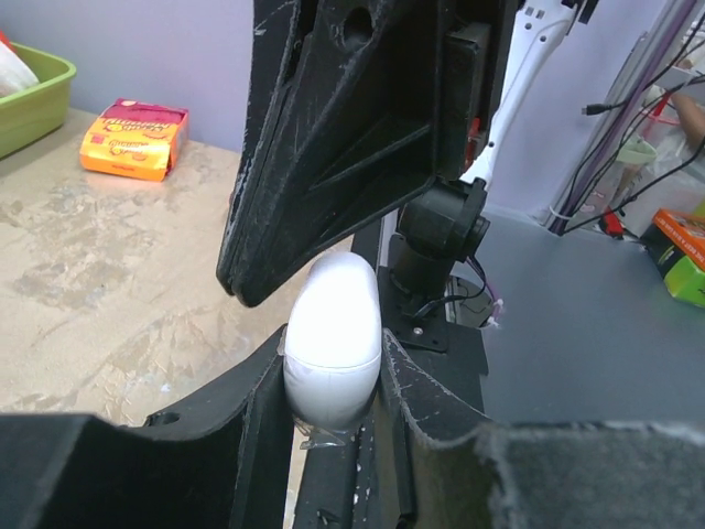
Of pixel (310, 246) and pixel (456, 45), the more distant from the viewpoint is pixel (310, 246).
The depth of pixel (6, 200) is 47.1 centimeters.
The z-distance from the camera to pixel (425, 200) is 41.2 centimeters.
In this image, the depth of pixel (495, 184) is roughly 73.1 centimeters.
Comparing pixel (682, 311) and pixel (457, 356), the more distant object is pixel (682, 311).
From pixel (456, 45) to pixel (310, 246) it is 7.2 centimeters.
